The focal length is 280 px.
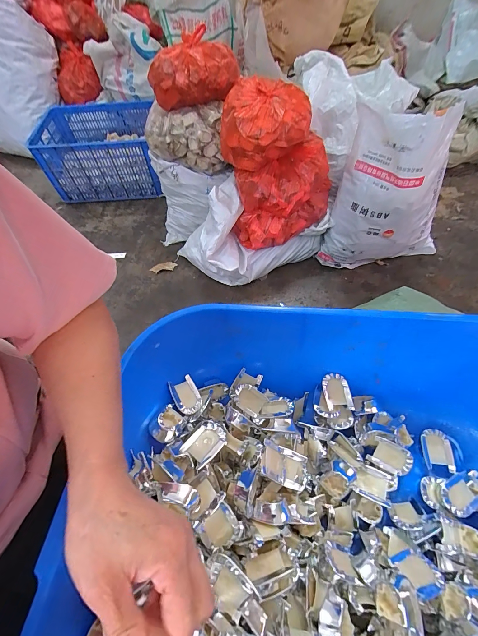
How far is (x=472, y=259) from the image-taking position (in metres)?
1.22

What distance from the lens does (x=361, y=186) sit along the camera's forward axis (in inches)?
39.33

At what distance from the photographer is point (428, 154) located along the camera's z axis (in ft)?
2.76

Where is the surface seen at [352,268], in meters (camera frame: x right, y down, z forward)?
(0.490, -0.214, 1.214)

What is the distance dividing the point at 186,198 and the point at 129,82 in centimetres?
95.4

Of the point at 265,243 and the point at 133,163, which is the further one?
the point at 133,163

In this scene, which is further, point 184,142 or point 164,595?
point 184,142

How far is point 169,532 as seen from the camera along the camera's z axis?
17.8 centimetres

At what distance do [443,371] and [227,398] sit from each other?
1.054 feet

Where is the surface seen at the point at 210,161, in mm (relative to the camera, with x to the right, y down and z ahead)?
(-108, -591, 1060)

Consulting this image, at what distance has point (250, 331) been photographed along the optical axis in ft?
1.35

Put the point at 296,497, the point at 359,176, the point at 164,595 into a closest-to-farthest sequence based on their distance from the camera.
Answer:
1. the point at 164,595
2. the point at 296,497
3. the point at 359,176

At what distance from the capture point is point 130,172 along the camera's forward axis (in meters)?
1.42

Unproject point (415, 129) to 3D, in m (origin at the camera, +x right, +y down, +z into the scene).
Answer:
(0.509, -0.545, 0.808)

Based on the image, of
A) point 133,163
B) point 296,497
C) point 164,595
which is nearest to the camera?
point 164,595

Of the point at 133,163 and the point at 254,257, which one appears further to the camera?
the point at 133,163

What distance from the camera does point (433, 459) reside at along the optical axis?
15.88 inches

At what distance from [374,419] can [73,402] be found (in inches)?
15.72

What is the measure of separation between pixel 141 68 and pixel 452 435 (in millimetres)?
2099

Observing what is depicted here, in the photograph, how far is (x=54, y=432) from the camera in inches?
12.37

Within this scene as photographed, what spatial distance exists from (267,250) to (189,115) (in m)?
0.54

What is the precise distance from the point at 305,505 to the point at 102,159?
1.63 meters

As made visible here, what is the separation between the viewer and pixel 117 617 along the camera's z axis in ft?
0.52
